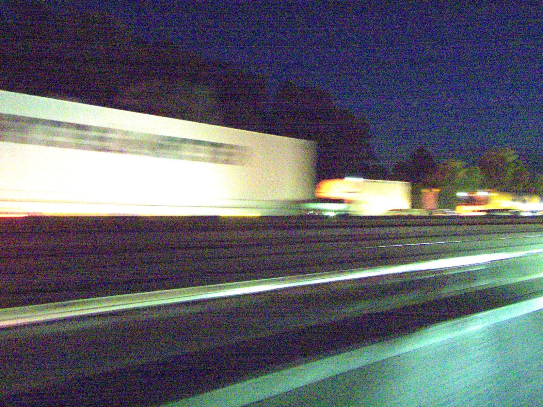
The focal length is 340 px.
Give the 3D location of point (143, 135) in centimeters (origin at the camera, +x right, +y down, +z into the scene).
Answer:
(-400, -204, 1041)

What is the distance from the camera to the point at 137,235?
3426 millimetres

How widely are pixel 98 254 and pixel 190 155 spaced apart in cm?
829

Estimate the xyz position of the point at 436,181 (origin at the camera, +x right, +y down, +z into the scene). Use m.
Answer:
(26.52, -3.39, 54.54)

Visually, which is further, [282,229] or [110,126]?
[110,126]

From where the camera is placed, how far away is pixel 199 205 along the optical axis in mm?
11401

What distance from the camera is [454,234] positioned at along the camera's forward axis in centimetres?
681

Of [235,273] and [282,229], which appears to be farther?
[282,229]

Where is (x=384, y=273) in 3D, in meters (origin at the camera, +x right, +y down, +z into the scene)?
(2.21, 1.32, 6.63)

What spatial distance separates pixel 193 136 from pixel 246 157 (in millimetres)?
2104

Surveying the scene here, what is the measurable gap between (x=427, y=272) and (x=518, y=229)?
340 cm

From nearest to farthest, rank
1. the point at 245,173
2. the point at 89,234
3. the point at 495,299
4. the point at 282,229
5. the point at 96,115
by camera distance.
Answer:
the point at 89,234, the point at 282,229, the point at 495,299, the point at 96,115, the point at 245,173

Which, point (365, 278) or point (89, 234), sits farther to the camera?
point (365, 278)

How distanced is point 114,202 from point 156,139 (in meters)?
2.32

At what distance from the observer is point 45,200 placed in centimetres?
899

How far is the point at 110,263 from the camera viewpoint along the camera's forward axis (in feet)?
10.9

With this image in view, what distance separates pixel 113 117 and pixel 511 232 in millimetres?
11079

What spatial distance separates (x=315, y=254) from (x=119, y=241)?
2.61m

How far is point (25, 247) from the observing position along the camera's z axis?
294 centimetres

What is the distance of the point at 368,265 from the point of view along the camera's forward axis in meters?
5.40

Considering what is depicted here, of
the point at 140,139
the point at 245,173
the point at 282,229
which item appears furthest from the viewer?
the point at 245,173

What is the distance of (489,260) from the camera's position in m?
8.62

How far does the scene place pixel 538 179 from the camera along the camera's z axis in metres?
74.7
